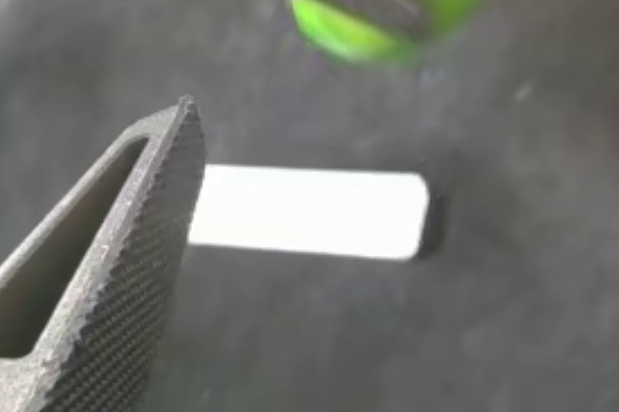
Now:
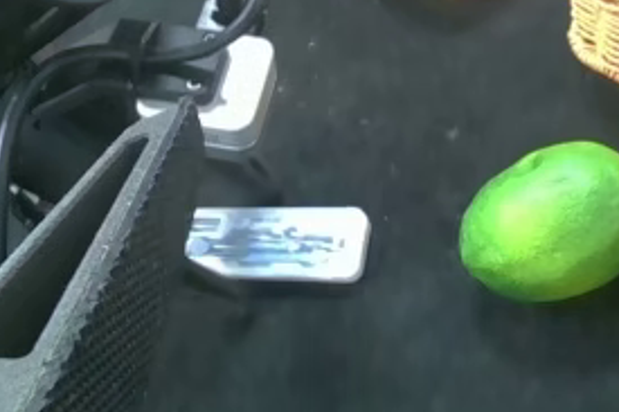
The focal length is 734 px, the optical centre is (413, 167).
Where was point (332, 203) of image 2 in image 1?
[388, 168]
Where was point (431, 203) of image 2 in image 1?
[497, 170]
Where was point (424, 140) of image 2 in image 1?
[493, 101]
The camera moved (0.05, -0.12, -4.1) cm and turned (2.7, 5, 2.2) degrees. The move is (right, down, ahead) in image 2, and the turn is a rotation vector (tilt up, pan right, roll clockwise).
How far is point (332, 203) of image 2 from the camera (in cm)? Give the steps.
Same point in image 1: (388, 168)
Lens distortion: small
Corrected for the turn = (388, 168) rotated by (-2.7, -5, -2.2) degrees = (324, 205)
Parallax in x = 324 - 332 = -8 px, too small to triangulate
Estimated depth ~ 39.1 cm
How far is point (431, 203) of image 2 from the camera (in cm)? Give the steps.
Same point in image 1: (497, 170)
Lens distortion: small
Corrected for the turn = (497, 170) rotated by (-2.7, -5, -2.2) degrees = (433, 203)
Parallax in x = 433 - 431 = 2 px, too small to triangulate
Estimated depth ~ 37.4 cm
